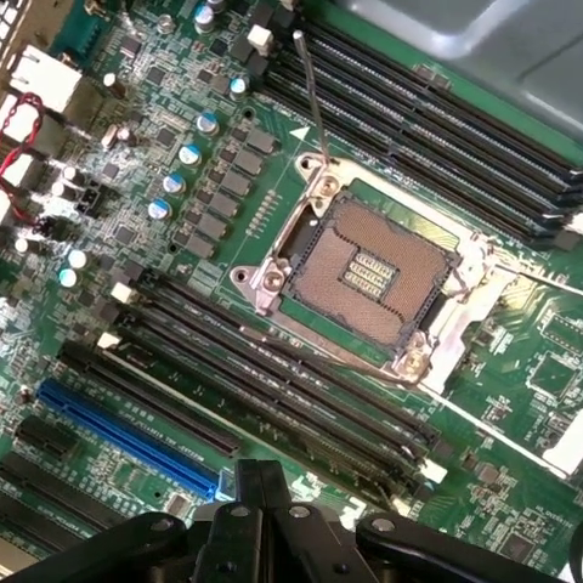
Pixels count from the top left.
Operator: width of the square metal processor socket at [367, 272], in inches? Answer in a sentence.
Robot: For the square metal processor socket at [367, 272], the width is 2.3 in.
